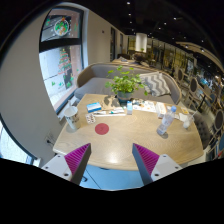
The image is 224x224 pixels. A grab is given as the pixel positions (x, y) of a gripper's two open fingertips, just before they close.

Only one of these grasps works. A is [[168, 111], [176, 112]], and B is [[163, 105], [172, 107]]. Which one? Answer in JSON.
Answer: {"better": "A", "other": "misses"}

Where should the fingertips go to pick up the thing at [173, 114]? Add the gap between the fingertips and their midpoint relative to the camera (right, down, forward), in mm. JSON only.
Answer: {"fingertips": [[167, 108], [177, 114]], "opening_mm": 77, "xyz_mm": [340, 1, 412]}

